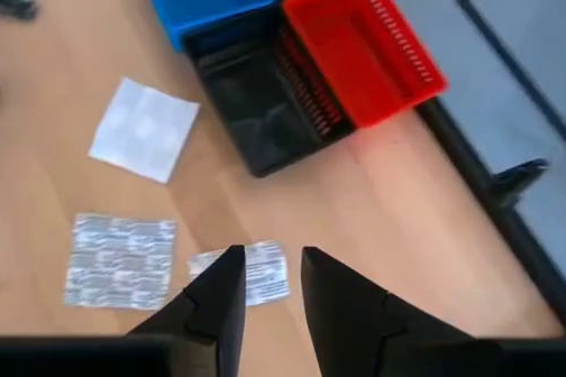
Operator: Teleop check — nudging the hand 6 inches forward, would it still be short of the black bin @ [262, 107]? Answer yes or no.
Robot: Yes.
